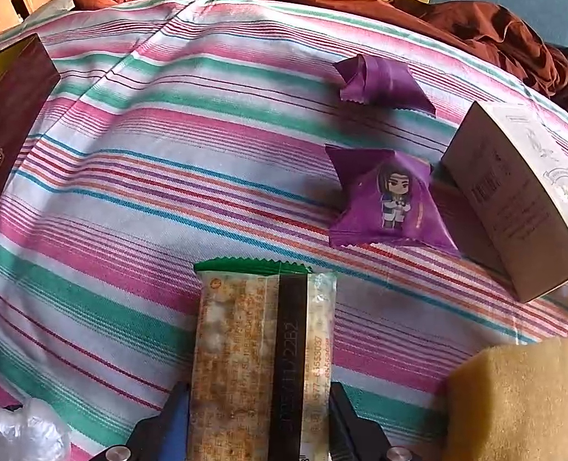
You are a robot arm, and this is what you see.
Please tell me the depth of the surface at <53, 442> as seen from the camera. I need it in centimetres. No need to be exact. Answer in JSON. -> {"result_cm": 8}
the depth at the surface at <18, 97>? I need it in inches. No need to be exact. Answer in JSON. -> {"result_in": 7}
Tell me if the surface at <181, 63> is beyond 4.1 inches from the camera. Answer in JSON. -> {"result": true}
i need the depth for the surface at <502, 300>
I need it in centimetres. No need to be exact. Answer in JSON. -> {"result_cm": 14}
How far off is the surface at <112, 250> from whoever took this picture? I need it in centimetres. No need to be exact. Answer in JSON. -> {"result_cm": 14}
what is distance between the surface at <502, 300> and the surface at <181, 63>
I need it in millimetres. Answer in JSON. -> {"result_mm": 256}
